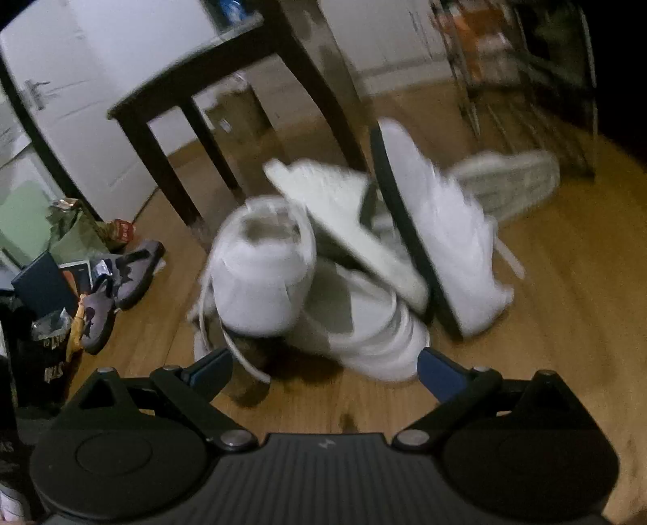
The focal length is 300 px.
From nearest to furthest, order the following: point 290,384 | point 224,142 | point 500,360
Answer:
point 500,360 < point 290,384 < point 224,142

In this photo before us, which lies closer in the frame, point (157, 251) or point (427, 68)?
point (157, 251)

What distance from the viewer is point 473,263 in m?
0.281

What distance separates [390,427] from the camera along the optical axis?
0.975ft

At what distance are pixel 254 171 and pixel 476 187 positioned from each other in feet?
2.824

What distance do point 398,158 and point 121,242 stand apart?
3.959 feet

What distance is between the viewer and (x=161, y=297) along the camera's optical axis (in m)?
0.674

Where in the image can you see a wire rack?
(521, 89)

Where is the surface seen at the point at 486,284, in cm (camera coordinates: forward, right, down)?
(27.9, 16.5, 0.4)

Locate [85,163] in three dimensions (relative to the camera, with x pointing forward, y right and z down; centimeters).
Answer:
(101.4, -113.5, -55.3)

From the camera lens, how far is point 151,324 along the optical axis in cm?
60.7

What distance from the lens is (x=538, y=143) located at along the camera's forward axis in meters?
0.543

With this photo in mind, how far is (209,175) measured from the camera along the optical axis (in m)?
1.266

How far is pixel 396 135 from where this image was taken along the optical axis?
28.4 cm

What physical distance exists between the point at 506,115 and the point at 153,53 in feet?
5.845

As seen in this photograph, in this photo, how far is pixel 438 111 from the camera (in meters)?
0.876

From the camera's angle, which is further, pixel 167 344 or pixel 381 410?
pixel 167 344

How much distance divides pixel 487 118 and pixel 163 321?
1.034 metres
